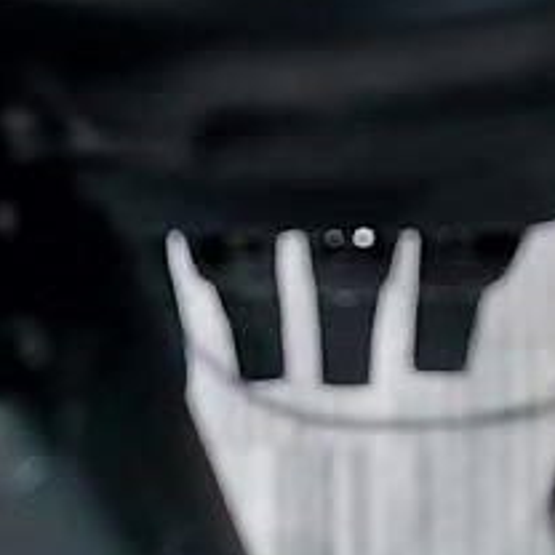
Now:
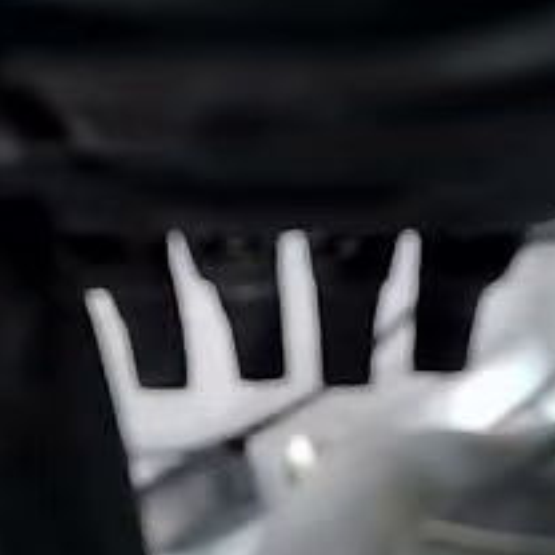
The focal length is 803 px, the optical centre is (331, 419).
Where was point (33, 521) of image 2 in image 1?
on the gripper
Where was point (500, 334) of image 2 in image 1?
hidden
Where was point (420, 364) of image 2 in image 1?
on the gripper
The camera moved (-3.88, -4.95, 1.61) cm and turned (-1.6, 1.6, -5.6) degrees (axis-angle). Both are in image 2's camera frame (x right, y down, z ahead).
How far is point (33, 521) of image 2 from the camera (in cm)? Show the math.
Match in image 1: it moves with the camera, so can't triangulate
Depth by eye ≈ 6.6 cm
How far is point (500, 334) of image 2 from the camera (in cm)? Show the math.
Match in image 1: hidden, so can't triangulate
Depth by eye ≈ 61.4 cm
